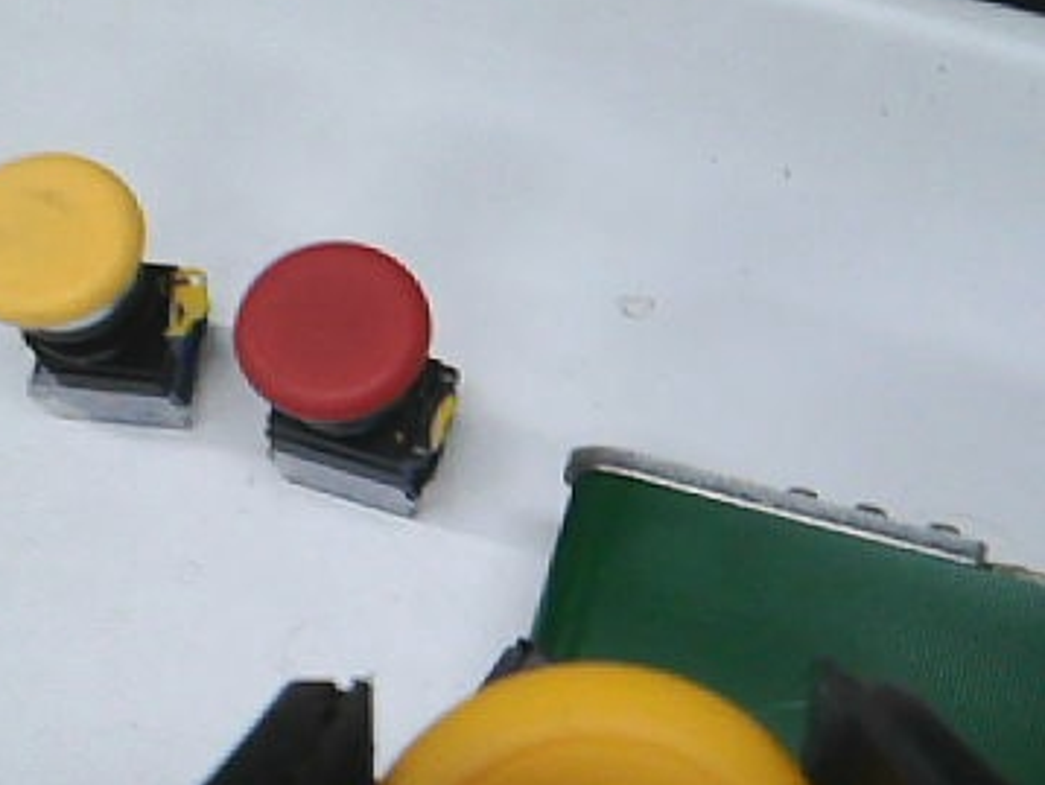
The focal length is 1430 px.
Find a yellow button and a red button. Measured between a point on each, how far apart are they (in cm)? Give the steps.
Yellow button: at (45, 237), depth ≈ 28.1 cm
Red button: at (331, 339), depth ≈ 27.5 cm
Offset across the image ≈ 6.0 cm
Depth offset = 28.1 − 27.5 = 0.6 cm
Straight-line distance = √(offset across the image² + depth offset²) = √(6.0² + 0.6²) = 6.0 cm
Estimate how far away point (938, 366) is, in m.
0.358
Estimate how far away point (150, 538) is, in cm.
33.7
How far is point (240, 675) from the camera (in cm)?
32.7
